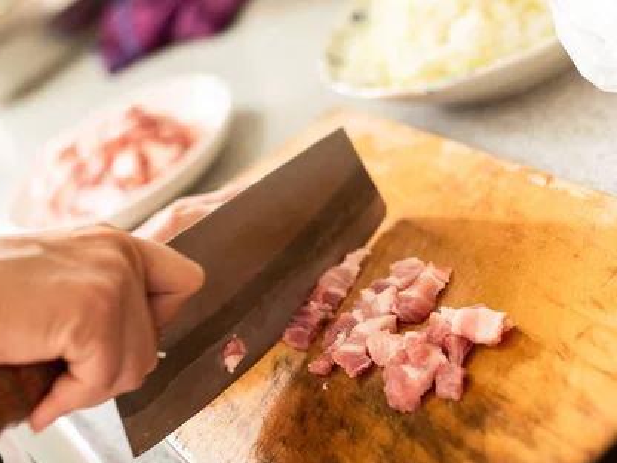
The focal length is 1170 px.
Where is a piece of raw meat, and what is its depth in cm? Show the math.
Pixel: (324, 301)
Endpoints: (291, 346), (362, 250)
Span in pixels = √((362 - 291)² + (346 - 250)²) = 119 px
Actual span ≈ 6.4 cm
Distance = focal length · actual span / span in pixels = 1170 · 6.4 / 119 = 62.9 cm
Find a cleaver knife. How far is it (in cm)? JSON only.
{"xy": [190, 365], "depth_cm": 60.4}
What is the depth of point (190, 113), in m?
0.886
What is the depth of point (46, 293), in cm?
47.4
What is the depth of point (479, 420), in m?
0.534
